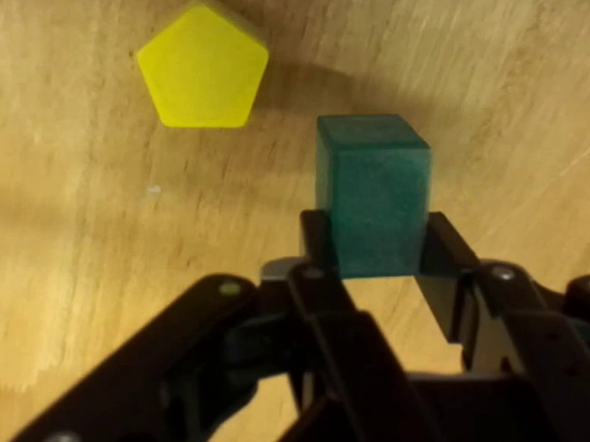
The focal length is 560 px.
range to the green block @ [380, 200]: 16.0 cm
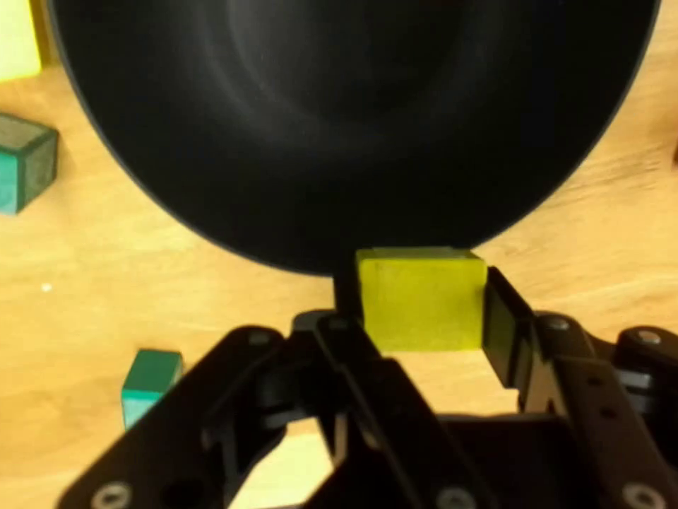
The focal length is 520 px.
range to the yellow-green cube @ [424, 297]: 15.2 cm
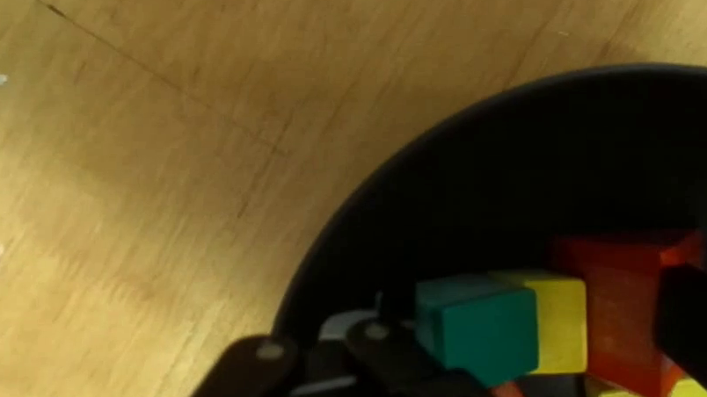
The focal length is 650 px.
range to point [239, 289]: 21.3 cm
